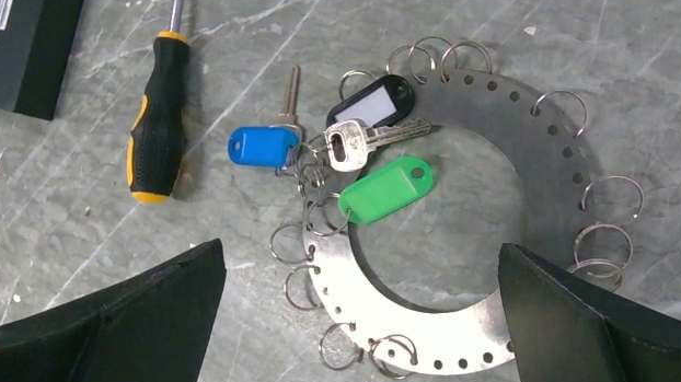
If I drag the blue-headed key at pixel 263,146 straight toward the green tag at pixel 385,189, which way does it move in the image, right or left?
Right.
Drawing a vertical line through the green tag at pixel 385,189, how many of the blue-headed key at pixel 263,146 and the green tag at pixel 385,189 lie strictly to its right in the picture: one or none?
None.
